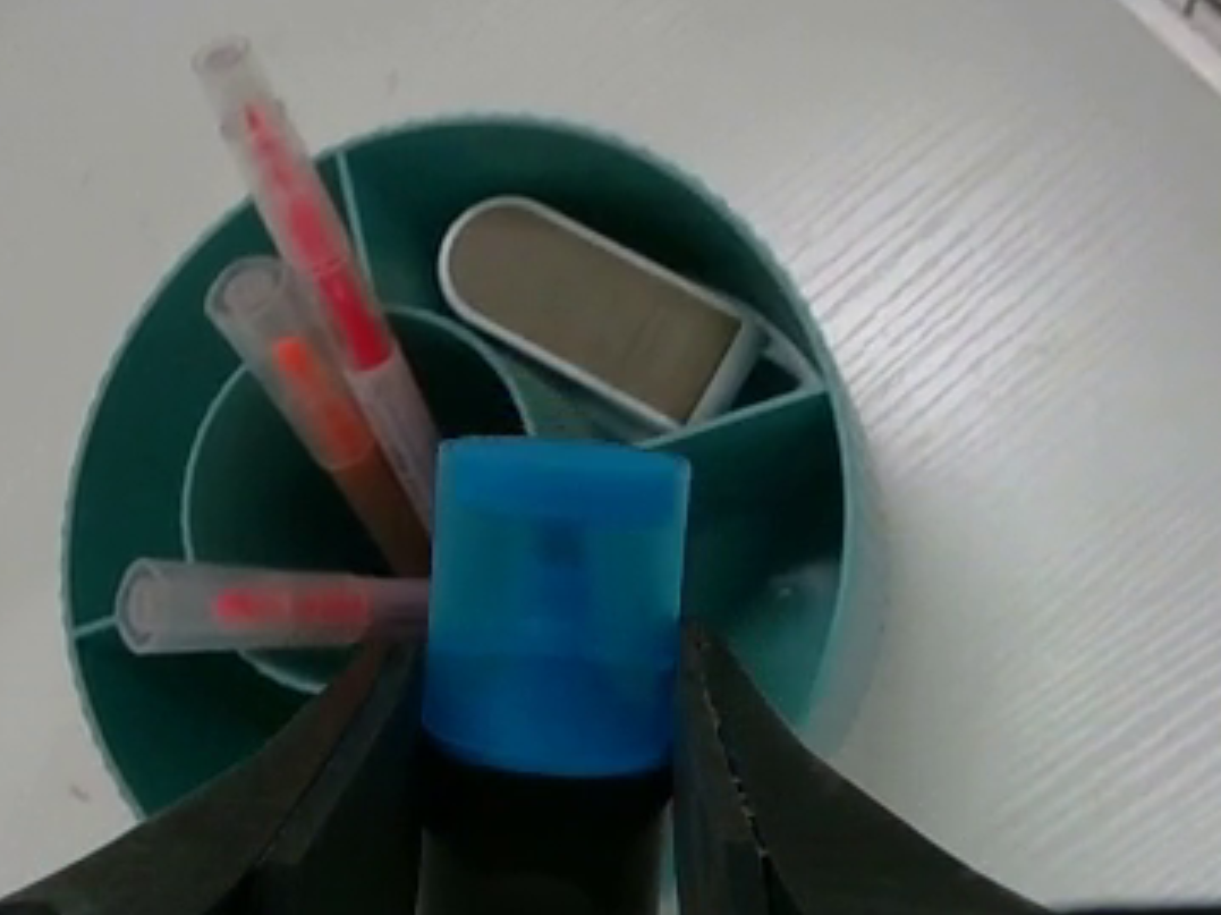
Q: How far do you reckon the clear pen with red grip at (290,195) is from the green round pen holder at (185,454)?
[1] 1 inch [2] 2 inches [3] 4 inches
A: [3] 4 inches
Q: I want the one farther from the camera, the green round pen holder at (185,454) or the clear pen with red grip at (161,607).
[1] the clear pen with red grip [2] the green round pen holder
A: [2] the green round pen holder
